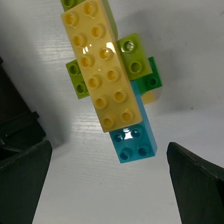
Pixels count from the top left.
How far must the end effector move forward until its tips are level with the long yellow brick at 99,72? 4.6 centimeters
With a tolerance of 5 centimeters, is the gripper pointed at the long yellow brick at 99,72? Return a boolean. true
